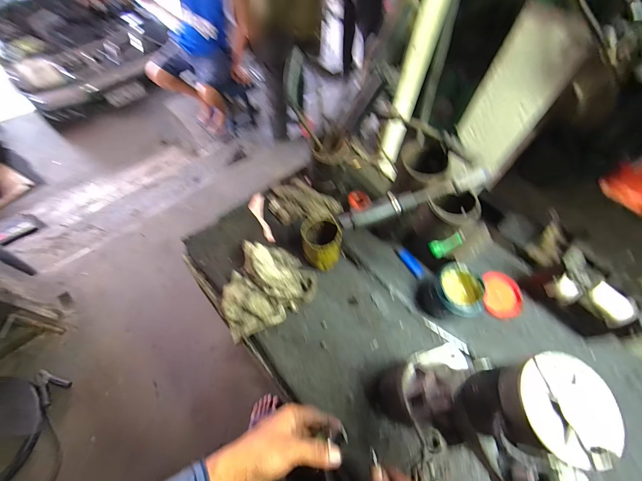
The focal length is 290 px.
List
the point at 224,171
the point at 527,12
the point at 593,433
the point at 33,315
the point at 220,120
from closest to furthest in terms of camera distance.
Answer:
the point at 593,433 < the point at 527,12 < the point at 33,315 < the point at 224,171 < the point at 220,120

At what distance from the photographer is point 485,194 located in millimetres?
1144

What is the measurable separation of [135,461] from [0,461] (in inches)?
19.67

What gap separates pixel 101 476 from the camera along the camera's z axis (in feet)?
3.683

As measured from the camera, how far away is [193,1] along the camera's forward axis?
1.917 metres

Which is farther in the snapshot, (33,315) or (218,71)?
(218,71)

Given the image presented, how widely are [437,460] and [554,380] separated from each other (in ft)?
1.173

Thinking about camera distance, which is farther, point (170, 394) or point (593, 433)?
point (170, 394)

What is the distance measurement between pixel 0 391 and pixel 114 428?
1.782 feet

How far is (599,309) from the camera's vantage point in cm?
54.2

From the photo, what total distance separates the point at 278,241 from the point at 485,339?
1.631ft

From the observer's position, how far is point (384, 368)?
22.32 inches

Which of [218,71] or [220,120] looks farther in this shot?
[220,120]

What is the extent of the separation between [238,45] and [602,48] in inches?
90.31

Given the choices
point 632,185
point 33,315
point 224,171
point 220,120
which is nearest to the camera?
point 632,185

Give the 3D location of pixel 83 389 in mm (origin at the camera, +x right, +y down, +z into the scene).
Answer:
(-1018, 639, 1236)

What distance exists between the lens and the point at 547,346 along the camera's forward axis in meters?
0.607

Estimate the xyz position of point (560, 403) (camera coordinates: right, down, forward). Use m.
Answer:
(0.196, 0.134, 0.236)

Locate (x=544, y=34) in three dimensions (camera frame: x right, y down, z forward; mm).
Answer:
(405, -374, 524)

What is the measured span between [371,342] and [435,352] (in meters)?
0.171

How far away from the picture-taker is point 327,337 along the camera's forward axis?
596mm

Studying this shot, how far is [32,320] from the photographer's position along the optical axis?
117.3 centimetres

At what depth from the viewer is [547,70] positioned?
0.554 metres
